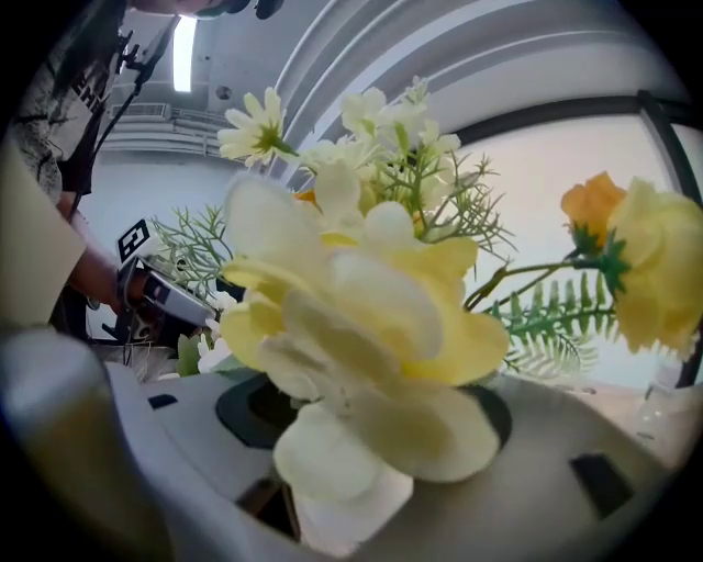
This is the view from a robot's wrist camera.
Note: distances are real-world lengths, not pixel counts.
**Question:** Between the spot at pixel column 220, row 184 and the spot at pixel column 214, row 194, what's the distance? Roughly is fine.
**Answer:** 0.2 m

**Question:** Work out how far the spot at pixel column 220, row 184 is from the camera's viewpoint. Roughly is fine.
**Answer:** 1.9 m

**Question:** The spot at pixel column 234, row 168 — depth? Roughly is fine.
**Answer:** 2.0 m

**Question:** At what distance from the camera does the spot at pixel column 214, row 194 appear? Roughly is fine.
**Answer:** 1.8 m

